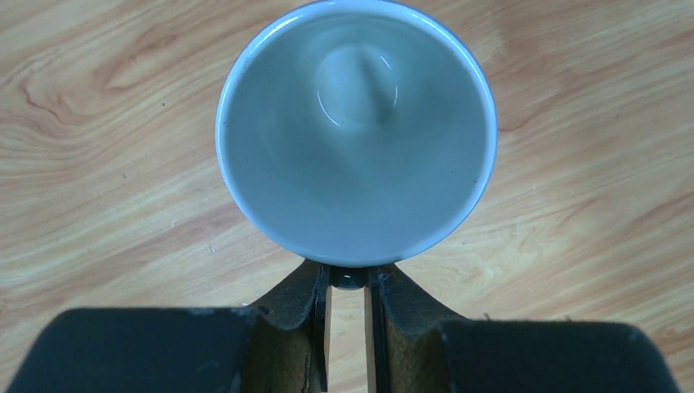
The surface at (452, 51) sits 8.0 centimeters from the camera.
The distance between the camera and the surface at (484, 269) comes out to 22.2 centimeters.
The surface at (205, 205) is at a depth of 20.7 centimeters.
The depth of the surface at (551, 258) is 22.1 centimeters.
